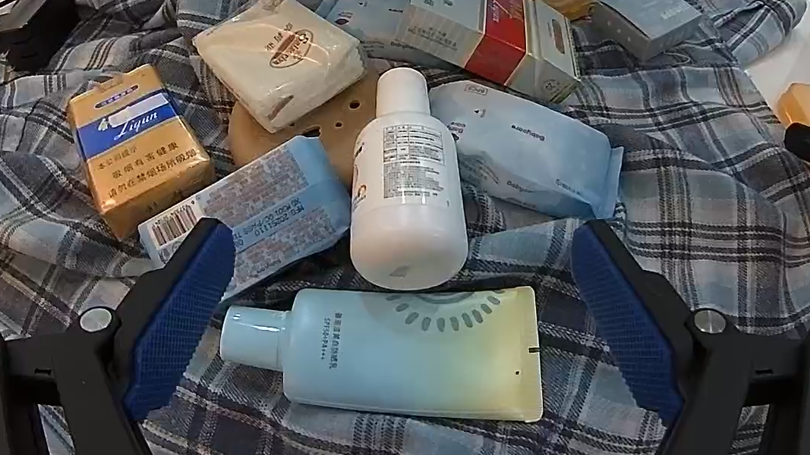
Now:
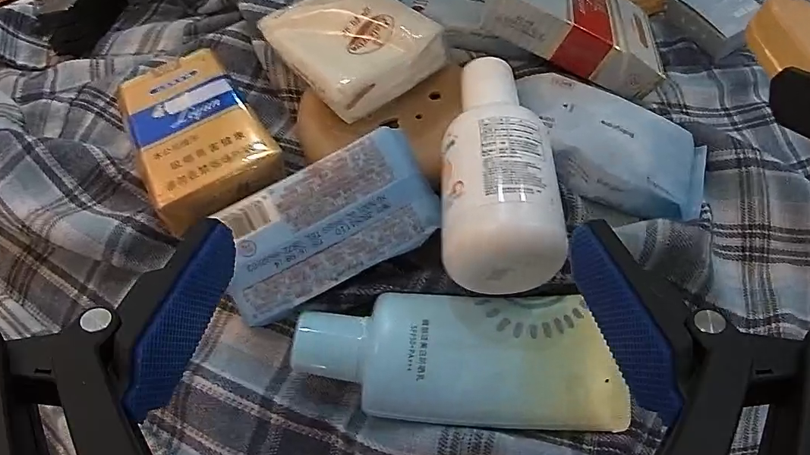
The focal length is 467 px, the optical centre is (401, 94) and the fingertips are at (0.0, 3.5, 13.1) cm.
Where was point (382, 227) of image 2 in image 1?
[296, 228]
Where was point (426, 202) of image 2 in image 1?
[337, 204]
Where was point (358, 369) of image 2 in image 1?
[278, 358]
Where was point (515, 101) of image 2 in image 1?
[423, 109]
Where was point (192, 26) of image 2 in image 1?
[137, 42]
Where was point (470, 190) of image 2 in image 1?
[371, 194]
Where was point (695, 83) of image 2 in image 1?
[619, 85]
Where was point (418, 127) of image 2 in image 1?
[338, 134]
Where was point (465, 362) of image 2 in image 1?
[376, 353]
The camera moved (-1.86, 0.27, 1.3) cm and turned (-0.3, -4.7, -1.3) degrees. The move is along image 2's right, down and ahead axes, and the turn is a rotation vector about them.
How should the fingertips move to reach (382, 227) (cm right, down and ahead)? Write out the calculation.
Same point in image 1: (296, 228)
Lens distortion: too large to triangulate
Depth by eye ≈ 14.5 cm
Right of the camera ≈ -0.6 cm
Down from the camera ≈ 4.3 cm
Offset = (right, down, depth) − fingertips = (-0.6, 4.3, 14.5) − (0.0, 3.5, 13.1) = (-0.6, 0.8, 1.4) cm
If I closed now, would that point be between the fingertips? maybe
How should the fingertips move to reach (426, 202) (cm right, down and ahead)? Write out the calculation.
Same point in image 1: (337, 204)
Lens distortion: small
With the camera's turn undone = (337, 204) rotated by (0.3, 4.7, 1.3) degrees = (373, 200)
Parallax in x = 373 − 426 = -53 px
Pixels from centre = 373 − 401 = -28 px
Depth = (focal length × move right − pixels from centre × move ahead) ÷ parallax = (467 × (-1.86) − (-28) × 1.3) ÷ (-53) = (-868.62 − (-36.4)) ÷ (-53) = -832.22 ÷ (-53) = 15.7 cm
Right of the camera = (x − centre x) × depth ÷ focal length = (426 − 401) × 15.7 ÷ 467 = 0.8 cm
Down from the camera = (y − centre y) × depth ÷ focal length = (202 − 94) × 15.7 ÷ 467 = 3.6 cm
Offset = (right, down, depth) − fingertips = (0.8, 3.6, 15.7) − (0.0, 3.5, 13.1) = (0.8, 0.1, 2.6) cm
If I closed now, would that point be between the fingertips? no
